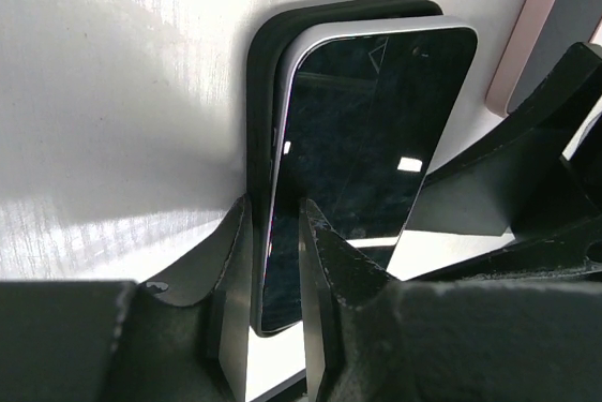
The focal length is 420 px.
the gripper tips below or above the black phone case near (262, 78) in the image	Below.
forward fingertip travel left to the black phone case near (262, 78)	12 mm.
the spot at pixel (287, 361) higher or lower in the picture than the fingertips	Lower.
